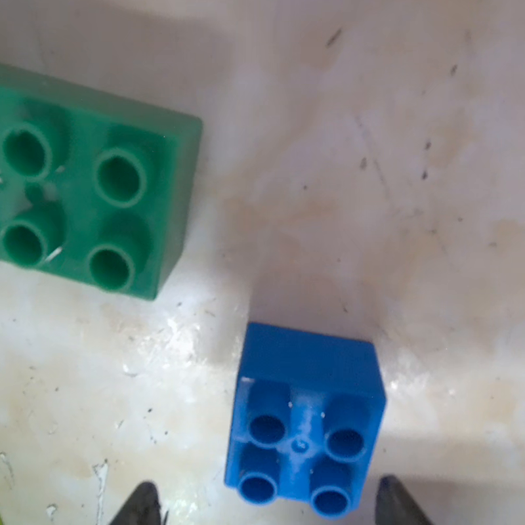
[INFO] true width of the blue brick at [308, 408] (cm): 3.0
